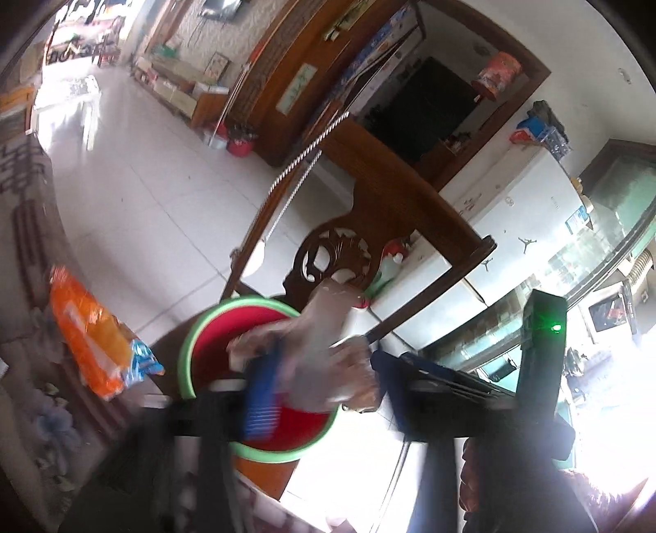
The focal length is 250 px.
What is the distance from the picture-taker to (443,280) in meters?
0.46

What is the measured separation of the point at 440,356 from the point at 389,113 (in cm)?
311.0

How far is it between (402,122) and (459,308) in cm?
276.3

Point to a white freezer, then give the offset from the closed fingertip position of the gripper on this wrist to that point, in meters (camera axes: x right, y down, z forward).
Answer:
(512, 229), offset (0.917, -0.269, 0.867)

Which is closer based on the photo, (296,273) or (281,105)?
(296,273)

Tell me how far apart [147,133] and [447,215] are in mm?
2196

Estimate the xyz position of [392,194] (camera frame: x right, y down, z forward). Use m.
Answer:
(0.114, -0.147, 0.424)

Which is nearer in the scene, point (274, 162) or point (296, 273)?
point (296, 273)

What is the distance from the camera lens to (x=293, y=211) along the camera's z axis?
1807mm

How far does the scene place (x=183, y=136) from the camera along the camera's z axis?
1616 mm

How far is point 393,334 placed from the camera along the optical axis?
5.320 ft

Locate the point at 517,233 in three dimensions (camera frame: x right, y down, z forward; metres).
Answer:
(0.948, -0.214, 0.994)

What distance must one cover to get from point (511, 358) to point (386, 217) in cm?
154.8

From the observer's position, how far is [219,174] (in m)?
1.58

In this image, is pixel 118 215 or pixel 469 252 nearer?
pixel 469 252

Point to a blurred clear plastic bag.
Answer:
(320, 328)

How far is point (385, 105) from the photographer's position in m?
2.85

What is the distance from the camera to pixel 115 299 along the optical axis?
751mm

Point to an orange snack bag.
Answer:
[85, 328]

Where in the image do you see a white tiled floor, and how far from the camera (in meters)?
(143, 184), 1.141 meters

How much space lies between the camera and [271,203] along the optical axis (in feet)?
1.53
